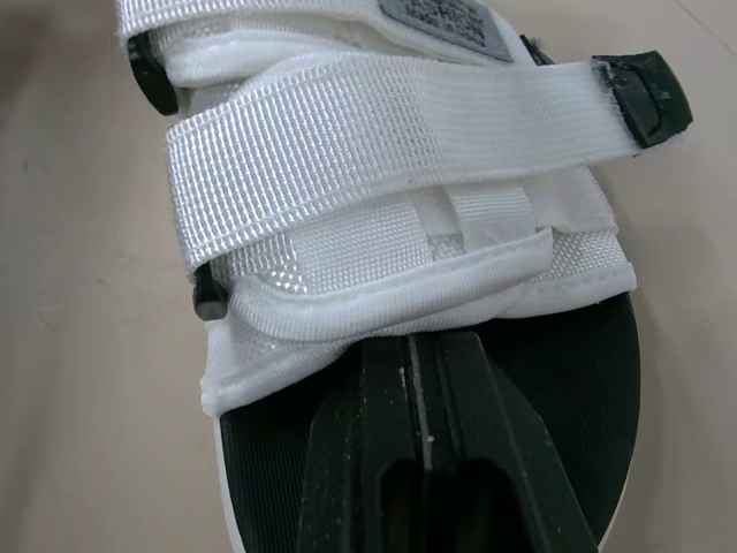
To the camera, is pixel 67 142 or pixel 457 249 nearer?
pixel 457 249

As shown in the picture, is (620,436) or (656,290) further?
(656,290)

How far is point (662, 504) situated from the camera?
11.0 centimetres

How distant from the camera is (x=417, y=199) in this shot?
0.08 metres

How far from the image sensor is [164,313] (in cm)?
13.1

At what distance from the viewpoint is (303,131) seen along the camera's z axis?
0.07 meters

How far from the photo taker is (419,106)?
80 mm

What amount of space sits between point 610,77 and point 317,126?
7.2 cm

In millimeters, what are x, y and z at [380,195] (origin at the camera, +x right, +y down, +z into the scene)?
(2, -13, 73)

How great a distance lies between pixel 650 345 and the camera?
0.435 ft

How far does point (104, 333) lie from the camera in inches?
4.97

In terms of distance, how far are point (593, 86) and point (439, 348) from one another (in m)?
0.07

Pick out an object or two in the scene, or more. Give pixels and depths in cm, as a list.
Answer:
- wide strap [380,151]: 7.5 cm

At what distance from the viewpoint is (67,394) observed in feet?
0.38

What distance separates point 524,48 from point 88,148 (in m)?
0.15

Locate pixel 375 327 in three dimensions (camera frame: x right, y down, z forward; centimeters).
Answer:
(0.1, 0.9, 7.4)

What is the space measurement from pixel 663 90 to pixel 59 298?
0.17 meters

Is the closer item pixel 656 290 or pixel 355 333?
pixel 355 333
